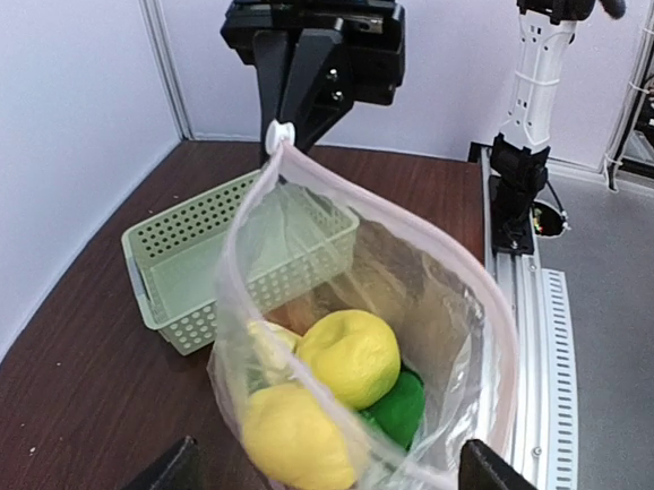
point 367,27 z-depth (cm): 17.2
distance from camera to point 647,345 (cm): 39.3
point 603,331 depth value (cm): 42.1
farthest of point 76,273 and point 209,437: point 76,273
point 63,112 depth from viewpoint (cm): 56.7
